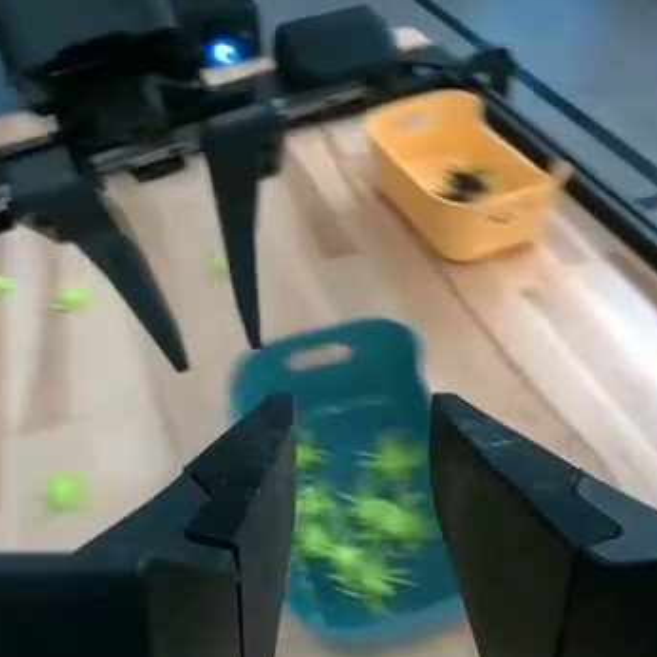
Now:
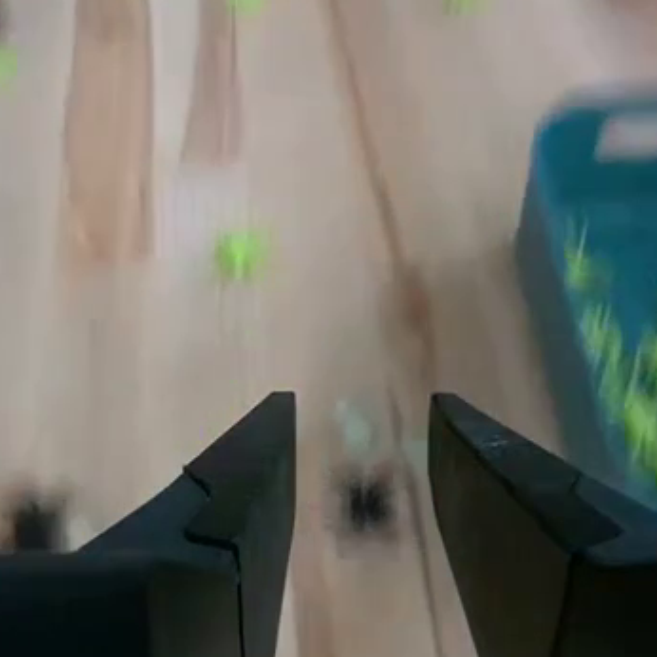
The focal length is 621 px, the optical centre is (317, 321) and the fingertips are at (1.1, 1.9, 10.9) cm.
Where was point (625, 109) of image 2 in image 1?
[293, 345]
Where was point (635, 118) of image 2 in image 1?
[305, 348]
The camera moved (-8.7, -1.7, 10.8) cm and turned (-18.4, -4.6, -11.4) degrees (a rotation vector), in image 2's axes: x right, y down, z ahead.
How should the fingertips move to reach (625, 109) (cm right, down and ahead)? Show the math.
Match in image 1: (293, 345)
Lens distortion: small
With the camera's turn undone = (293, 345) rotated by (18.4, 4.6, 11.4) degrees = (359, 142)
Disparity in x = 359 - 625 = -266 px
Pixels from centre = 359 - 317 = 42 px
Depth = (focal length * move right - pixels from centre * move ahead) / disparity = (621 * (-8.7) - 42 * 10.8) / (-266) = (-5402.7 - 453.6) / (-266) = -5856.3 / (-266) = 22.0 cm
Right of the camera = (x - centre x) * depth / focal length = (625 - 317) * 22.0 / 621 = 10.9 cm
Down from the camera = (y - centre y) * depth / focal length = (109 - 321) * 22.0 / 621 = -7.5 cm
Offset = (right, down, depth) - fingertips = (10.9, -7.5, 22.0) - (1.1, 1.9, 10.9) = (9.8, -9.4, 11.1) cm
Between the fingers? no
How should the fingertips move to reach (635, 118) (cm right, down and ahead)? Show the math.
Match in image 1: (305, 348)
Lens distortion: small
With the camera's turn undone = (305, 348) rotated by (18.4, 4.6, 11.4) degrees = (371, 147)
Disparity in x = 371 - 635 = -264 px
Pixels from centre = 371 - 317 = 54 px
Depth = (focal length * move right - pixels from centre * move ahead) / disparity = (621 * (-8.7) - 54 * 10.8) / (-264) = (-5402.7 - 583.2) / (-264) = -5985.9 / (-264) = 22.7 cm
Right of the camera ≈ 11.8 cm
Down from the camera ≈ -7.5 cm
Offset = (right, down, depth) - fingertips = (11.8, -7.5, 22.7) - (1.1, 1.9, 10.9) = (10.7, -9.4, 11.8) cm
Between the fingers? no
